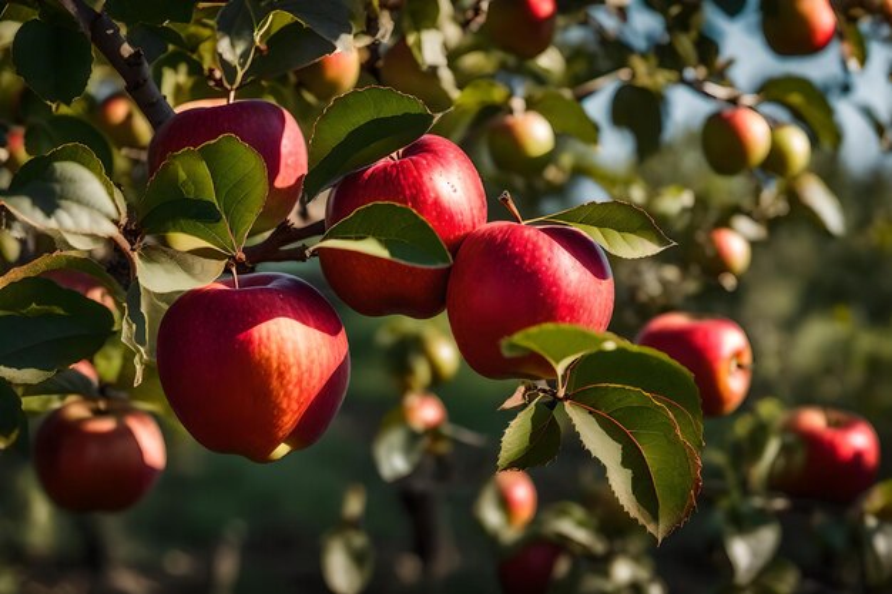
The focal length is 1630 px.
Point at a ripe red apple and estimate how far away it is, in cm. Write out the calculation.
Position in the image: (254, 365)
Endpoints: (158, 341), (345, 388)
Span in the image = sqrt((345 - 158)**2 + (388 - 341)**2) = 193 px
Physical span ~ 7.9 cm
Distance from the camera = focal length * physical span / span in the image = 1630 * 7.9 / 193 = 66.7 cm
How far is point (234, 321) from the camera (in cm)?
66.3
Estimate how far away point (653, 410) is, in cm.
61.8
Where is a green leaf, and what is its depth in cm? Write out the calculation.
Position in the image: (639, 453)
Endpoints: (592, 386), (684, 520)
Span in the image = sqrt((684 - 592)**2 + (520 - 386)**2) = 163 px
Physical span ~ 6.3 cm
Distance from the camera = focal length * physical span / span in the image = 1630 * 6.3 / 163 = 63.0 cm
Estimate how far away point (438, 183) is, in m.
0.683
